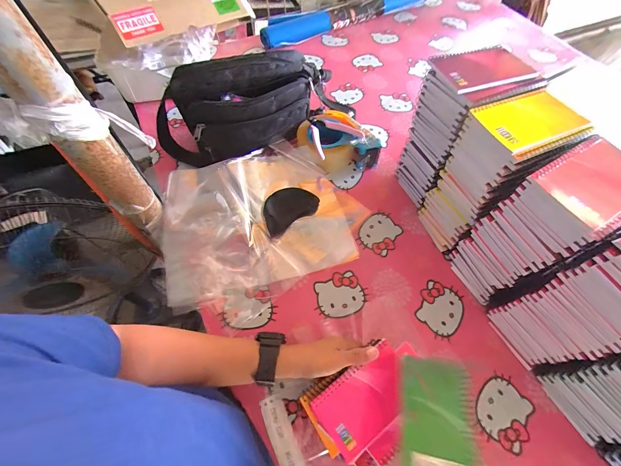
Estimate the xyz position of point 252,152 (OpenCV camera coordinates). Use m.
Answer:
(-0.116, -0.161, 0.573)

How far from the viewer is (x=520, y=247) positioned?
37.2 centimetres

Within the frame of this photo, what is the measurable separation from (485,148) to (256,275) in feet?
1.270

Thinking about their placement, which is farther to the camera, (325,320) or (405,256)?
(405,256)

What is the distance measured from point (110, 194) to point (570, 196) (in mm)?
591

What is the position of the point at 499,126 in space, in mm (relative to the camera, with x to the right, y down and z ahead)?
(236, -133, 358)

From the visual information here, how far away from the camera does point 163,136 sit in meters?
0.573

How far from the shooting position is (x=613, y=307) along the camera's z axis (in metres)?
0.304

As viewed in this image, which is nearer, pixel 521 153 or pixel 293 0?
pixel 521 153

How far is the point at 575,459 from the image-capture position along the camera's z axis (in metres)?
0.381

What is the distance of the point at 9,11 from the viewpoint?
0.252 meters

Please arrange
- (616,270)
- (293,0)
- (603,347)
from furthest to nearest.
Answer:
(293,0), (603,347), (616,270)

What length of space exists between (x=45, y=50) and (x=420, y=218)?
56.8 cm

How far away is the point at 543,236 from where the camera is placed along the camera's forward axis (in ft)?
1.116

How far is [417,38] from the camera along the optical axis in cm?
85.7

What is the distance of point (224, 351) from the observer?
353mm

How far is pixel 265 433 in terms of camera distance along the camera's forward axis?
1.272 feet

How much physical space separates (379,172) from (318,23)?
0.550 meters

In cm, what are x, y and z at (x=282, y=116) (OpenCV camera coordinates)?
(-5.3, -22.6, 55.6)

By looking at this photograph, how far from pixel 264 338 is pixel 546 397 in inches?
16.37

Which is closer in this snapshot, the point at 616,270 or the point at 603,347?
the point at 616,270

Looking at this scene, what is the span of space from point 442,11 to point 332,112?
0.703 metres

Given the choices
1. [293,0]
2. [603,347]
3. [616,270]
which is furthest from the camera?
[293,0]
